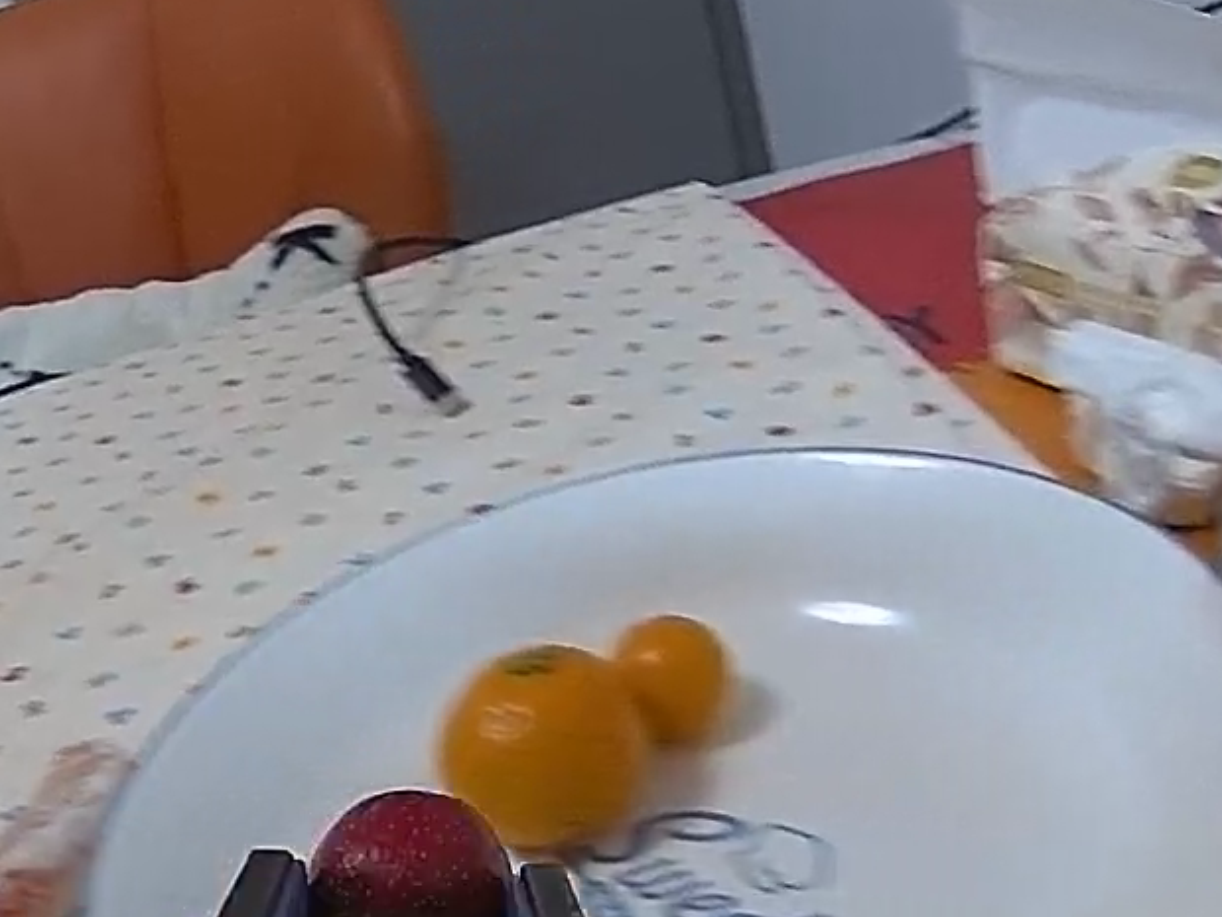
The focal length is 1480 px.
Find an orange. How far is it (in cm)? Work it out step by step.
Location: (544, 746)
Endpoints: (475, 676), (626, 817)
Size in pixels = sqrt((626 - 475)**2 + (817 - 676)**2) = 207 px
Actual size ~ 3.8 cm
Depth = focal length * actual size / size in pixels = 1480 * 3.8 / 207 = 27.2 cm
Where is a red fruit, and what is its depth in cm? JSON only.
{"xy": [412, 870], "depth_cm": 12.8}
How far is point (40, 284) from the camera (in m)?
1.08
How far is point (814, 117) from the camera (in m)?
1.70
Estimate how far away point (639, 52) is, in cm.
183.5
